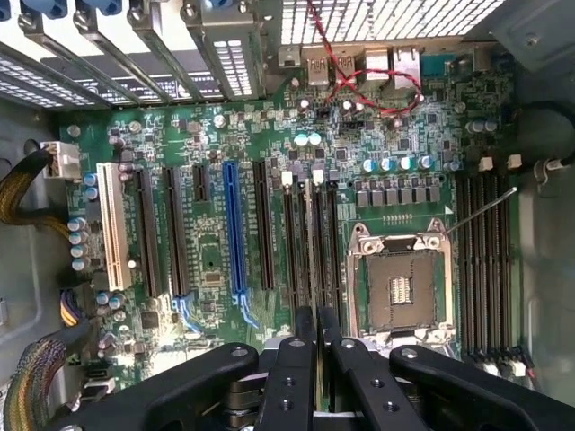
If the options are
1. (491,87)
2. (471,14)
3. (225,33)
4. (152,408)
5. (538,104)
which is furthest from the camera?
(491,87)

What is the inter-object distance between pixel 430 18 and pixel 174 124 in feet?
0.560

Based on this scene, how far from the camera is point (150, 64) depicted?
175 millimetres

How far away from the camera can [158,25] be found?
139mm

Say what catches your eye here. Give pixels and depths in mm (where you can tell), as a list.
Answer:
- ram (310,242)
- CPU socket (401,283): 258 mm

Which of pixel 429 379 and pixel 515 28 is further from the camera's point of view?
pixel 515 28

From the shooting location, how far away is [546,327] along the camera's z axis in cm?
24.1

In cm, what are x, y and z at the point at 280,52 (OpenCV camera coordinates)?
(-0.4, -10.3, 21.6)

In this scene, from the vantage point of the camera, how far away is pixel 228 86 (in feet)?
0.699

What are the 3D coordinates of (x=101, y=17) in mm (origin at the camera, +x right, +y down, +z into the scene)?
(-71, -77, 133)

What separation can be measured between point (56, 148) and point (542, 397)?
26.1 centimetres

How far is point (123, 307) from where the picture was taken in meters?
0.254

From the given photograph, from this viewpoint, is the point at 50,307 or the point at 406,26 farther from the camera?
the point at 50,307

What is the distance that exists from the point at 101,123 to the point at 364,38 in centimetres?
18.3

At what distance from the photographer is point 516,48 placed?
196 millimetres

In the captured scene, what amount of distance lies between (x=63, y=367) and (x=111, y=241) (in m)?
0.094

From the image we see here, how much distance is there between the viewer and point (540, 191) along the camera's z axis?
241 millimetres

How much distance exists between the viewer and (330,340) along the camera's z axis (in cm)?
11.9
